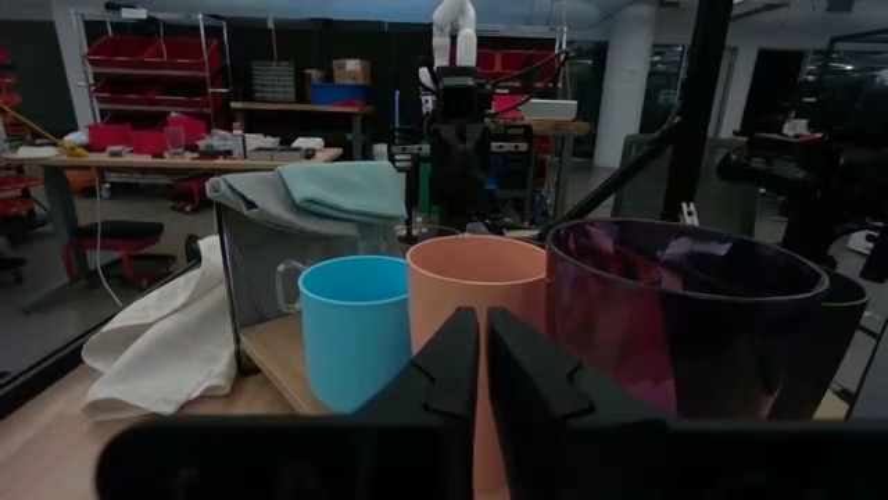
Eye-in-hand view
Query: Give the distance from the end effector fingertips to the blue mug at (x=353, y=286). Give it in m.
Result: 0.252
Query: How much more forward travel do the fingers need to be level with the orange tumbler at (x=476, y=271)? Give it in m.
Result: 0.155
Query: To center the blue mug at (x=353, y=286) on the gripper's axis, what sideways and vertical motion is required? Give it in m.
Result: left 0.084; down 0.087
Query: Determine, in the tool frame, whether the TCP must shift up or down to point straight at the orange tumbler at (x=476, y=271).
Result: down
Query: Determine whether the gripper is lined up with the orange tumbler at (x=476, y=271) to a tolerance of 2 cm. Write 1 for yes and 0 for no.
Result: 0
